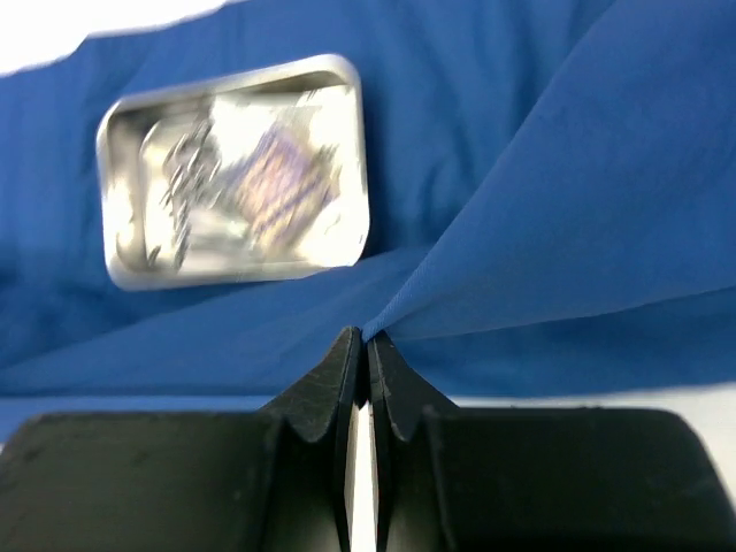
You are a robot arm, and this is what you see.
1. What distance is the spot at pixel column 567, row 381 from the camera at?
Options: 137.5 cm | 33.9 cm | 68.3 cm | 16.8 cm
33.9 cm
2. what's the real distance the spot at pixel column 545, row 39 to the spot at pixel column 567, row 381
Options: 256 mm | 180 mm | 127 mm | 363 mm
256 mm
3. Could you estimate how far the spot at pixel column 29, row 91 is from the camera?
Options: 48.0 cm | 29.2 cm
48.0 cm
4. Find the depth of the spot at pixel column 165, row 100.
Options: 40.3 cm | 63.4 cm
40.3 cm
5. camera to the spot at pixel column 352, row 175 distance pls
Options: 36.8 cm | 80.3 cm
36.8 cm
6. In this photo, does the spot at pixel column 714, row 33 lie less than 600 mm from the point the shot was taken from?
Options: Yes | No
Yes
